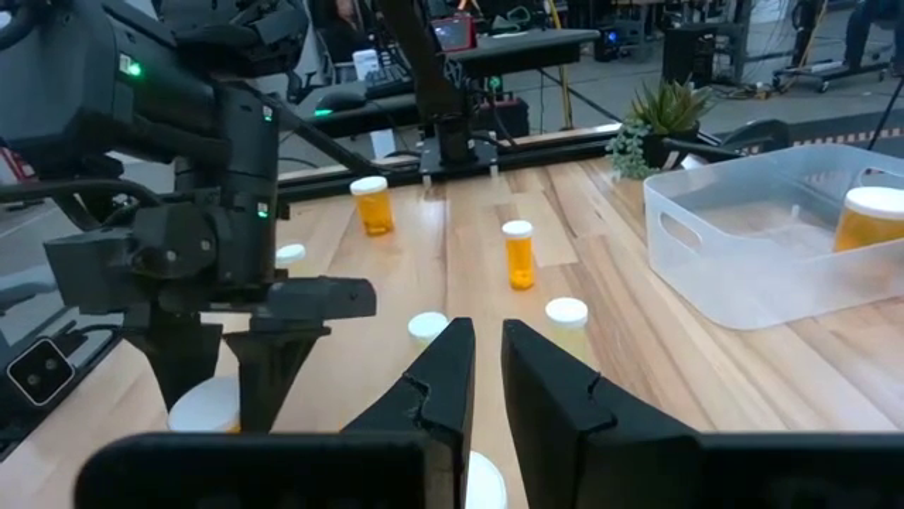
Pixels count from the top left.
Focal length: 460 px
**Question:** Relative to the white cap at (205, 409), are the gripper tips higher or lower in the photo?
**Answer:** higher

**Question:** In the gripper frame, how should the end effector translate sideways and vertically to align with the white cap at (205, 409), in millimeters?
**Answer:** left: 147 millimeters, down: 111 millimeters

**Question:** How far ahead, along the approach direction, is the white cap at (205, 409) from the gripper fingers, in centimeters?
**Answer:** approximately 11.0 centimeters

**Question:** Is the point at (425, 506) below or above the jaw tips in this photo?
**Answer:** below

